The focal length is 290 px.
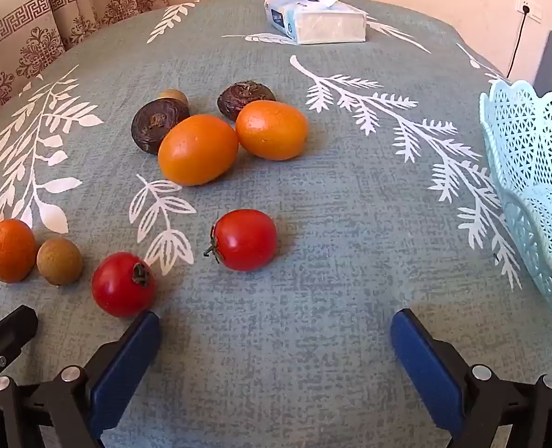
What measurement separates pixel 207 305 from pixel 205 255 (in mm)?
24

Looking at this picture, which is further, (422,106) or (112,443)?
(422,106)

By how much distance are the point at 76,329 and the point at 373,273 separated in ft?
0.465

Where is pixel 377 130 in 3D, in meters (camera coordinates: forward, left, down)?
(0.181, -0.070, -0.065)

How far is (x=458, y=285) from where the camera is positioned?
4.48 inches

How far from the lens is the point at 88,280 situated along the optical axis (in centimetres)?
12.2

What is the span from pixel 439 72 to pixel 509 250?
0.232m

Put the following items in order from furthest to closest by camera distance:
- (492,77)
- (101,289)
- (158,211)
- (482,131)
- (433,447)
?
(492,77) → (482,131) → (158,211) → (101,289) → (433,447)

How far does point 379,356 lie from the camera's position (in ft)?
0.321

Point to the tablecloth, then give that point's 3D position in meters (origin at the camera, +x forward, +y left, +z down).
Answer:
(322, 255), at (0.127, -0.021, 0.014)

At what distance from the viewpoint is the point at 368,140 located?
0.175m

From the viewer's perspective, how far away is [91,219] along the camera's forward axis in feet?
0.480

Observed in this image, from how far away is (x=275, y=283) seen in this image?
12.0 centimetres

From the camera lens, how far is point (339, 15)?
0.257 meters

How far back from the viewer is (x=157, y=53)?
29.6 centimetres

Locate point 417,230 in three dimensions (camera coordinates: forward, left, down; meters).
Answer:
(0.132, -0.072, 0.003)

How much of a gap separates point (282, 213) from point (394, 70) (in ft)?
0.713

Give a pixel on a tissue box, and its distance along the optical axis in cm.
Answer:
(315,21), 25.9 cm

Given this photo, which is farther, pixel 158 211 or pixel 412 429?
pixel 158 211
